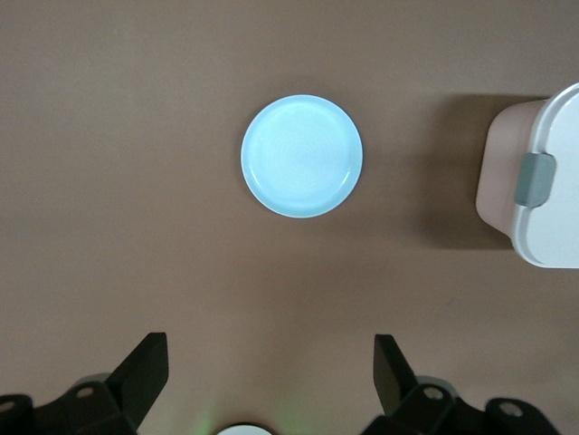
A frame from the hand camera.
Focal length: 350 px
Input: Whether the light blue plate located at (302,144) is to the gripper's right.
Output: yes
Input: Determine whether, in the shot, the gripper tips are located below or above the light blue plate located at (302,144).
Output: below
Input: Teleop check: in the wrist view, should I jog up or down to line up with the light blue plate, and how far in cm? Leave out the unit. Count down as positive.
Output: -14.7
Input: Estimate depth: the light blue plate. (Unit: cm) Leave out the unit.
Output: 54.5
